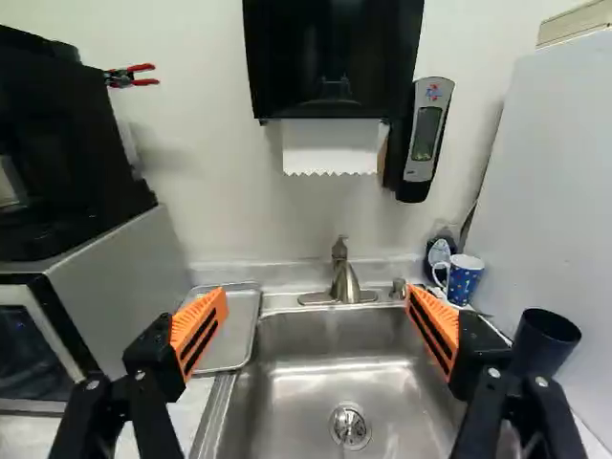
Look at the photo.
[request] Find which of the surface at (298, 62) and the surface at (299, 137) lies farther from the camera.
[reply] surface at (299, 137)
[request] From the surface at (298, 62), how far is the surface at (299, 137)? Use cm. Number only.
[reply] 12.1
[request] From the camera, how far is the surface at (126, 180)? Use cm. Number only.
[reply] 49.8
